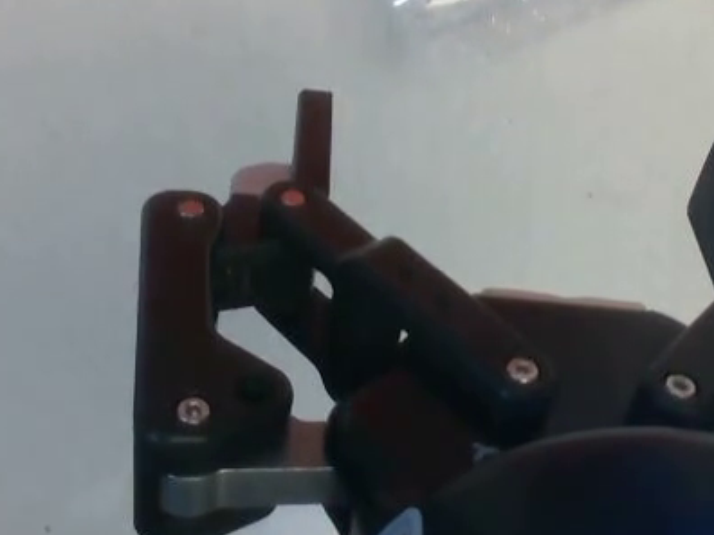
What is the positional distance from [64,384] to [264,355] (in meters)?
0.111

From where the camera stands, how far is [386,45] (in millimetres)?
485

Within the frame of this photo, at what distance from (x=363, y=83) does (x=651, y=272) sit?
0.186m

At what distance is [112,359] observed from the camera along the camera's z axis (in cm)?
59.5

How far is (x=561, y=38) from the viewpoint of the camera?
485mm

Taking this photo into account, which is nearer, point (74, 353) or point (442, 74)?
point (442, 74)

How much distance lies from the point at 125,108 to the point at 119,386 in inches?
6.88

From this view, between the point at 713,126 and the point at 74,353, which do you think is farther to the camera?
the point at 74,353

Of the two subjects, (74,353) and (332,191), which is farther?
(74,353)

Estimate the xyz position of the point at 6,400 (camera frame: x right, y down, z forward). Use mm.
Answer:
(-193, 74, 611)

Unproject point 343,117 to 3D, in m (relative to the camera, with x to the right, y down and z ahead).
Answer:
(-0.006, -0.069, 0.507)

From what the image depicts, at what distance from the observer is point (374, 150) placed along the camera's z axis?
0.518 metres

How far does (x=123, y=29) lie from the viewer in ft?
1.572

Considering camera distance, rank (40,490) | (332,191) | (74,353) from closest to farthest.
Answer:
(332,191) < (74,353) < (40,490)

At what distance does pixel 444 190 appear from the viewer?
0.532m

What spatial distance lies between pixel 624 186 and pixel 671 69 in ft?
0.208

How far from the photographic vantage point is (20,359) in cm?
59.3

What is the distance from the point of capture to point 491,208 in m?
0.539

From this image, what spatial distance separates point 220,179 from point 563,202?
0.168m

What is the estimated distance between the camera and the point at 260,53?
0.487 meters

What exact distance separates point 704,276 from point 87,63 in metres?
0.323

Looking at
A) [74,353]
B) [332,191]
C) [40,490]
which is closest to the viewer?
[332,191]

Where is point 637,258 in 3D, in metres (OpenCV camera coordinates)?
(0.144, -0.005, 0.560)
